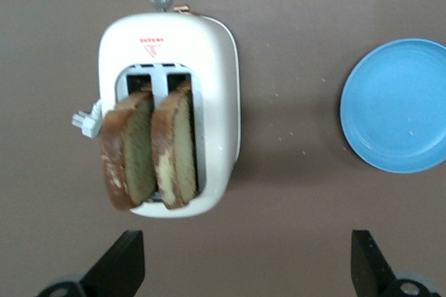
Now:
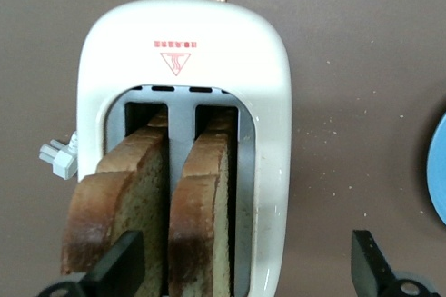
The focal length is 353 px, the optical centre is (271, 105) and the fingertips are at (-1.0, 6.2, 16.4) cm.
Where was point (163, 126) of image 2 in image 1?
[150, 89]
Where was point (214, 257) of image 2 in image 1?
[174, 145]
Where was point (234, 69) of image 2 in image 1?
[186, 52]
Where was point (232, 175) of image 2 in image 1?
[191, 115]
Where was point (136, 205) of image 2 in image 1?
[136, 128]
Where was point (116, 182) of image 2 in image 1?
[124, 112]
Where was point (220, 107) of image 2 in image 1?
[181, 74]
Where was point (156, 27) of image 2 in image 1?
[140, 31]
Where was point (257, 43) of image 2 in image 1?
[198, 36]
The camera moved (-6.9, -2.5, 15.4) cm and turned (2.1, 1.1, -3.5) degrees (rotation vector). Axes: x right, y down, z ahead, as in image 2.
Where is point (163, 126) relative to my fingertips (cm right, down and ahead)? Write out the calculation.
Same point in image 1: (150, 89)
Lens distortion: small
Without the rotation = (150, 89) rotated by (-2.1, -1.1, 3.5) degrees = (143, 94)
Parallax in y = 94 - 126 = -32 px
Pixels from centre = 94 - 105 = -11 px
Depth = (focal length * move down - pixels from centre * move ahead) / parallax = (353 * (-2.5) - (-11) * 15.4) / (-32) = (-882.5 - (-169.4)) / (-32) = -713.1 / (-32) = 22.3 cm
Right of the camera = (x - centre x) * depth / focal length = (163 - 271) * 22.3 / 353 = -6.8 cm
Down from the camera = (y - centre y) * depth / focal length = (126 - 105) * 22.3 / 353 = 1.3 cm
From the fingertips = (right, down, depth) - fingertips = (-6.8, 1.3, 22.3) - (-1.0, 6.2, 16.4) = (-5.8, -4.9, 5.9) cm
Between the fingers? no
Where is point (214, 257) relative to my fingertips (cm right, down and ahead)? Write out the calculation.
Same point in image 1: (174, 145)
Lens distortion: small
Without the rotation = (174, 145) rotated by (-2.1, -1.1, 3.5) degrees = (164, 152)
Parallax in y = 152 - 257 = -105 px
Pixels from centre = 152 - 105 = 47 px
Depth = (focal length * move down - pixels from centre * move ahead) / parallax = (353 * (-2.5) - 47 * 15.4) / (-105) = (-882.5 - 723.8) / (-105) = -1606.3 / (-105) = 15.3 cm
Right of the camera = (x - centre x) * depth / focal length = (214 - 271) * 15.3 / 353 = -2.5 cm
Down from the camera = (y - centre y) * depth / focal length = (257 - 105) * 15.3 / 353 = 6.6 cm
From the fingertips = (right, down, depth) - fingertips = (-2.5, 6.6, 15.3) - (-1.0, 6.2, 16.4) = (-1.5, 0.4, -1.1) cm
Between the fingers? yes
